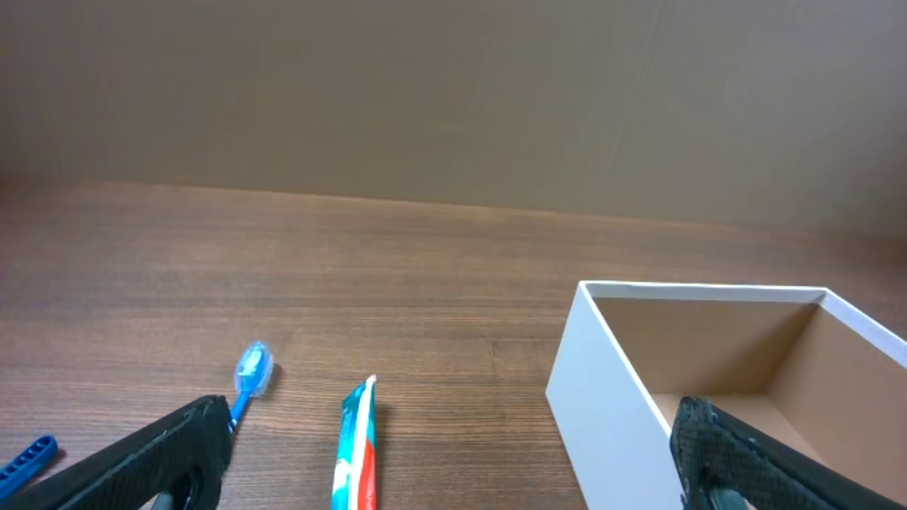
Nudging the toothpaste sideways with fingers on its right side in the camera's view: away from the gripper or toward the gripper?
a: toward the gripper b: away from the gripper
Answer: b: away from the gripper
If I draw an arrow from the toothpaste to the gripper, does it point left or right?
a: right b: left
Answer: a: right
